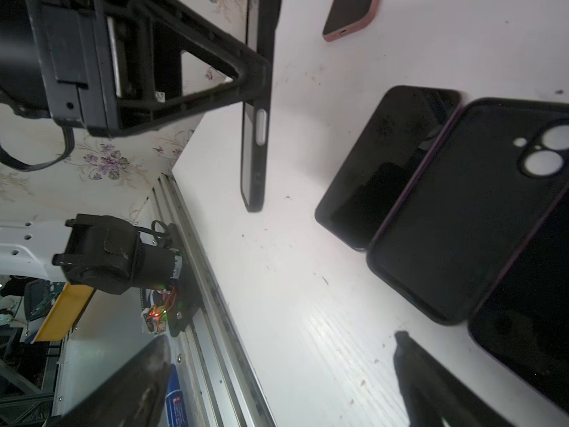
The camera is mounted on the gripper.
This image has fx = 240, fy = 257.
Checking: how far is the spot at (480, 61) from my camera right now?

0.203m

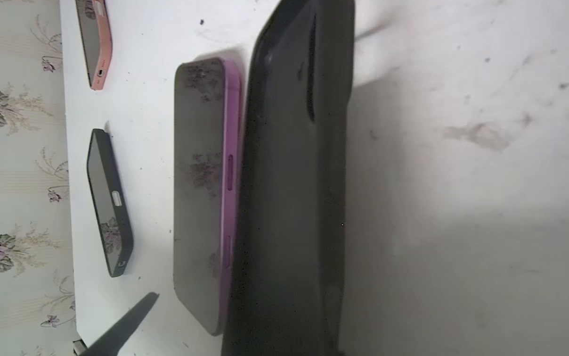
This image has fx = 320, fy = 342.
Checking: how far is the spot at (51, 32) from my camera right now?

0.685m

